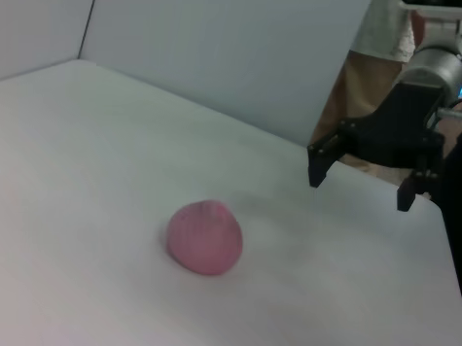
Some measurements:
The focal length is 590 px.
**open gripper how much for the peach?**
approximately 6.3 cm

